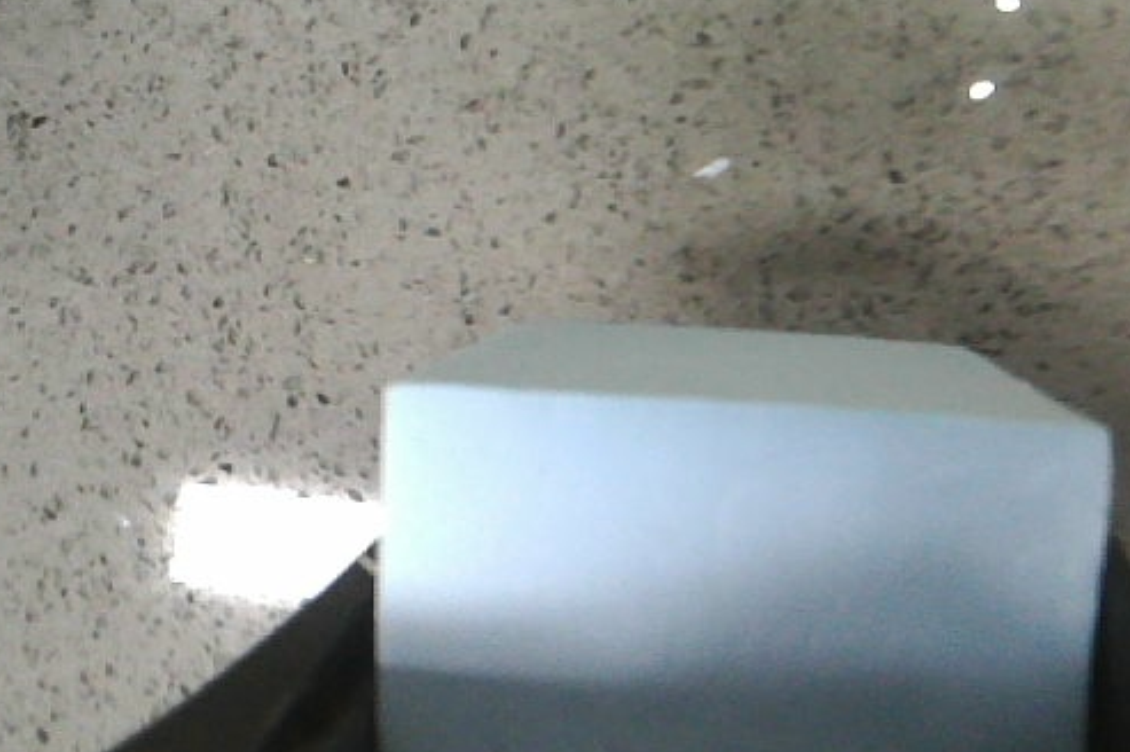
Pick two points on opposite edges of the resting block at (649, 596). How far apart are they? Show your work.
Physical span ~ 5.8 cm
Edges: (379, 596), (1096, 596)
Apparent span = 1096 - 379 = 717 px
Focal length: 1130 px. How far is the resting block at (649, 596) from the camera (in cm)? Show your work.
Depth = focal length * physical span / apparent span = 1130 * 5.8 / 717 = 9.1 cm
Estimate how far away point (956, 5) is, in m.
0.215
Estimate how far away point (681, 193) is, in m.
0.213
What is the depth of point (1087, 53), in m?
0.214
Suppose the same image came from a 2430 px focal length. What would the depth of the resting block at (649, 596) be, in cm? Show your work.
Depth = focal length * physical span / apparent span = 2430 * 5.8 / 717 = 19.7 cm
